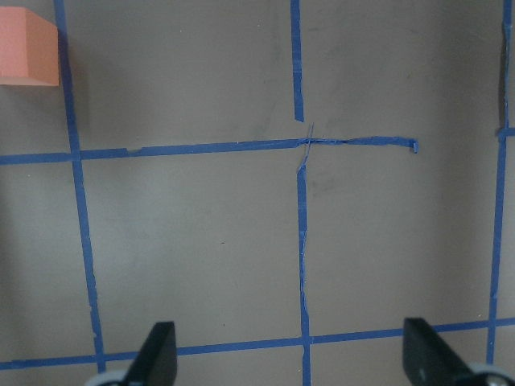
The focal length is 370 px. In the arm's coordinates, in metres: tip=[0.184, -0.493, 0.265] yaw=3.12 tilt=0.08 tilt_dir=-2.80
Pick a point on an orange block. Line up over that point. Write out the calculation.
Orange block: at (27, 36)
Going straight down, the gripper lands at: (255, 226)
Gap right in the picture: about -0.202 m
Gap up in the picture: about 0.191 m
Picture right, in the arm's axes = (cos(yaw), sin(yaw)) = (cos(3.12), sin(3.12)) = (-1.000, 0.022)
Picture up, in the arm's axes = (-sin(yaw), cos(yaw)) = (-0.022, -1.000)
Move = gap right * picture right + gap up * picture up = -0.202 * (-1.000, 0.022) + 0.191 * (-0.022, -1.000) = (0.198, -0.195) m
Goal = tip + move = (0.184, -0.493) + (0.198, -0.195) = (0.382, -0.688) m
Length of the move = sqrt(0.198^2 + (-0.195)^2) = 0.278 m
Lined up before the move (within 0.02 m)? 0.278 >= 0.02, so no
